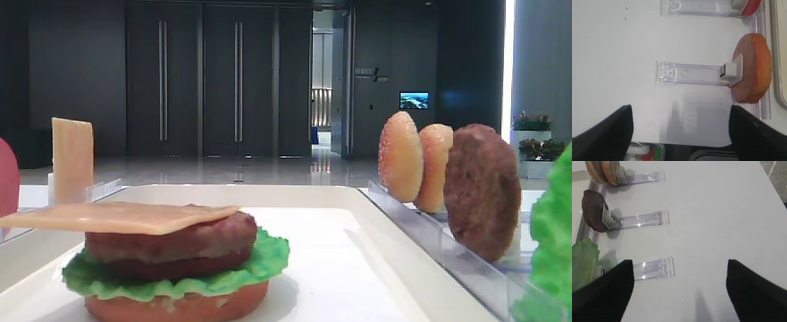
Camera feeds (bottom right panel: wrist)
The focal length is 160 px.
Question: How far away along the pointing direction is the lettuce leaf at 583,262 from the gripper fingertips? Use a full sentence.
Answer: Only counting the approach direction, the lettuce leaf at 583,262 is forward of the fingertip plane by 115 mm.

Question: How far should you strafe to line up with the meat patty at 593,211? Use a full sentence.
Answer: The TCP must translate sideways to align with the meat patty at 593,211, by 156 mm left.

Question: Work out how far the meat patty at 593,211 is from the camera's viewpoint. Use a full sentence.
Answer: The camera is separated from the meat patty at 593,211 by 299 mm.

